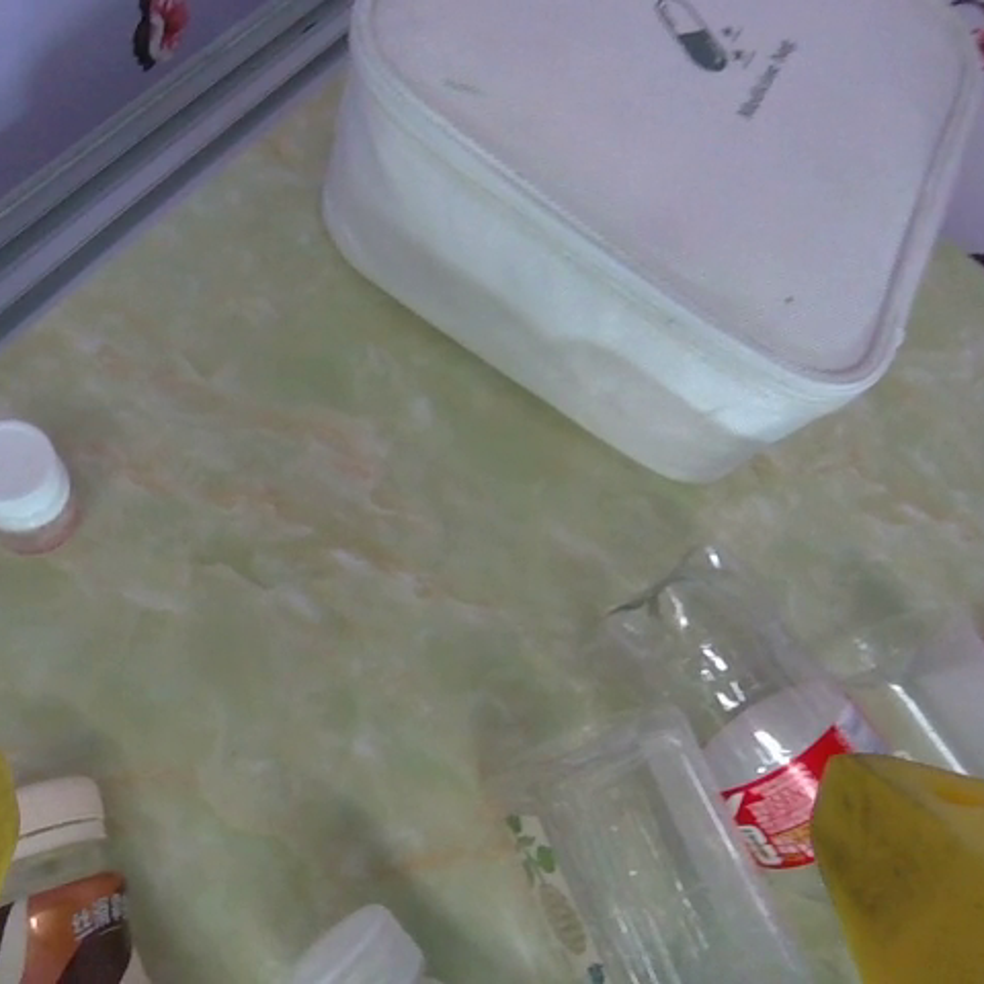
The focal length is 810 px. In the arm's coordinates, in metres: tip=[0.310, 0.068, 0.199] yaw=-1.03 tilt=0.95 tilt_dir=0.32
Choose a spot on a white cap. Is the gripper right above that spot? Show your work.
White cap: at (15, 476)
Going straight down, the gripper lands at: (247, 800)
Offset right in the picture ≈ -0.077 m
Offset up in the picture ≈ 0.081 m
Picture right, in the arm's axes = (cos(yaw), sin(yaw)) = (cos(-1.03), sin(-1.03)) = (0.515, -0.857)
Picture up, in the arm's axes = (-sin(yaw), cos(yaw)) = (0.857, 0.515)
Move = offset right × picture right + offset up × picture up = -0.077 × (0.515, -0.857) + 0.081 × (0.857, 0.515) = (0.030, 0.108) m
Goal = tip + move = (0.310, 0.068) + (0.030, 0.108) = (0.340, 0.176) m
Length of the move = √(0.030² + 0.108²) = 0.112 m
Lined up (within 0.02 m)? 0.112 ≥ 0.02, so no
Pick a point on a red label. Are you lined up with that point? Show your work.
Red label: at (775, 804)
Going straight down, the gripper lands at: (247, 800)
Offset right in the picture ≈ 0.162 m
Offset up in the picture ≈ 0.002 m
Picture right, in the arm's axes = (cos(yaw), sin(yaw)) = (cos(-1.03), sin(-1.03)) = (0.515, -0.857)
Picture up, in the arm's axes = (-sin(yaw), cos(yaw)) = (0.857, 0.515)
Move = offset right × picture right + offset up × picture up = 0.162 × (0.515, -0.857) + 0.002 × (0.857, 0.515) = (0.085, -0.138) m
Goal = tip + move = (0.310, 0.068) + (0.085, -0.138) = (0.395, -0.070) m
Length of the move = √(0.085² + (-0.138)²) = 0.162 m
Lined up (within 0.02 m)? 0.162 ≥ 0.02, so no
